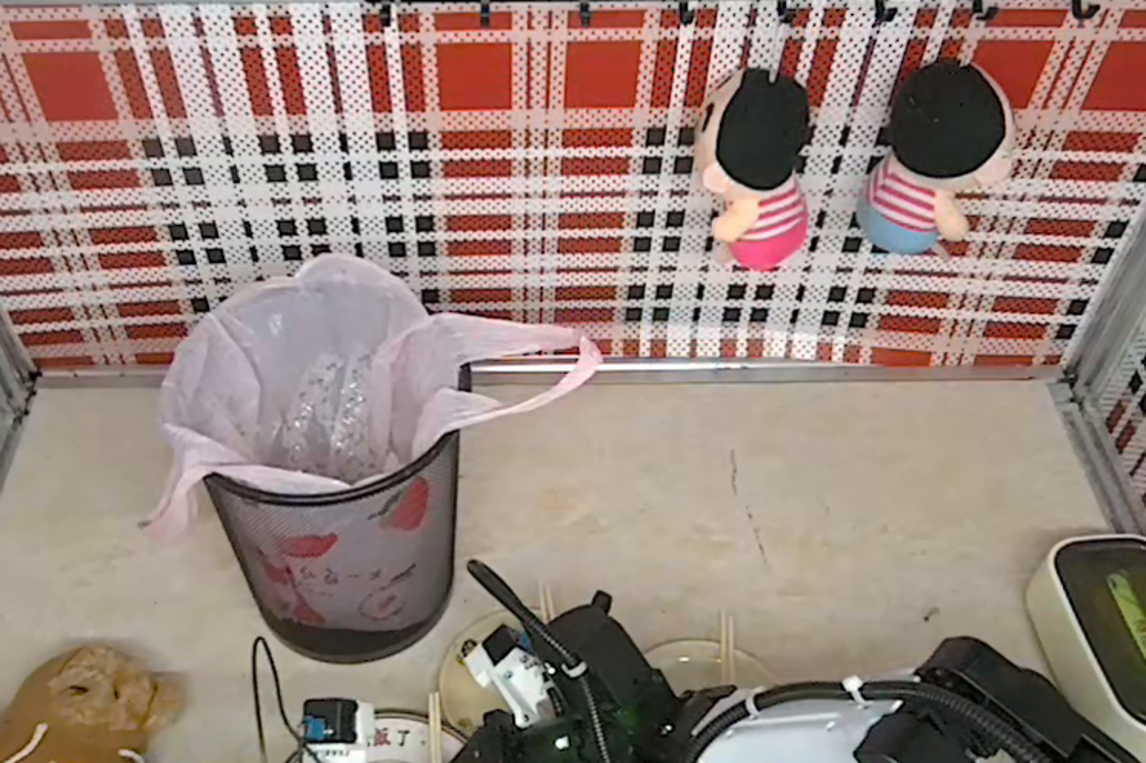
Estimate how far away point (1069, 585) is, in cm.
97.6
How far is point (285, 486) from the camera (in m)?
0.802
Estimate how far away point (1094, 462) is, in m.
1.188
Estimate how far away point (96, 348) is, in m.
1.266
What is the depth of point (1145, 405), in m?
1.181
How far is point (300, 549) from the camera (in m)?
0.867
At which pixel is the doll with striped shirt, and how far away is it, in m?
(909, 203), 1.006 m
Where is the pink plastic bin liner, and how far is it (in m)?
(320, 376), 0.982 m
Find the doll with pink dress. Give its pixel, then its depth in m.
(756, 191), 0.988 m
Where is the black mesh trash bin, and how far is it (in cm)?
(363, 571), 89.3 cm
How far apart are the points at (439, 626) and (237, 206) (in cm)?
46.5
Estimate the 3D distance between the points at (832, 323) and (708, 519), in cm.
30.6
